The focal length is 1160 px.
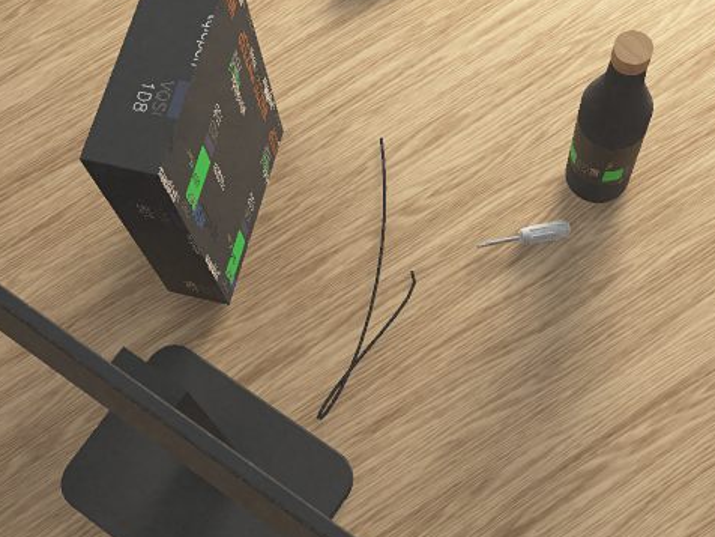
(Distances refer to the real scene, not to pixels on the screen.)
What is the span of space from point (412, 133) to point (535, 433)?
0.313m

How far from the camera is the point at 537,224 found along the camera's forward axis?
107.6cm

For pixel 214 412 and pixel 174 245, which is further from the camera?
pixel 214 412

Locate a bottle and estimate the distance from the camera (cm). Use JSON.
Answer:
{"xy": [612, 122], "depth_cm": 95.1}

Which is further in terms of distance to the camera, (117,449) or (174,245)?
(117,449)

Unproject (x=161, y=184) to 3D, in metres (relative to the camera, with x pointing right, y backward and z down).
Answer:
(-0.140, -0.827, -0.060)

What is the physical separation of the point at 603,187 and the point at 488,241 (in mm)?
114

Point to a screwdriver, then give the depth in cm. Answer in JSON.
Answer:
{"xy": [535, 233], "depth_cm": 106.8}

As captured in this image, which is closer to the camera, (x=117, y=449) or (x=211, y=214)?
(x=211, y=214)

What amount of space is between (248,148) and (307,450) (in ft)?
0.885

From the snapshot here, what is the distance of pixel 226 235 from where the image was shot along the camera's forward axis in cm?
101.7

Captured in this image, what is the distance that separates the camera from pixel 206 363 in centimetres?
105.4

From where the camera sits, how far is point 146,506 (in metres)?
1.013

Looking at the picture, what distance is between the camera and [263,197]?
1.117 metres

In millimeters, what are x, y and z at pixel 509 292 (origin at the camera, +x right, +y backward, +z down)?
(140, -1067, 22)

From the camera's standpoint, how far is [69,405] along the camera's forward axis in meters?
1.060

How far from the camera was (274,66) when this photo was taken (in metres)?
1.166

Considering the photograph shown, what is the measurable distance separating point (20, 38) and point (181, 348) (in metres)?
0.390

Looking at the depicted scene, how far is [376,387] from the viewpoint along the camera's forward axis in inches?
41.15
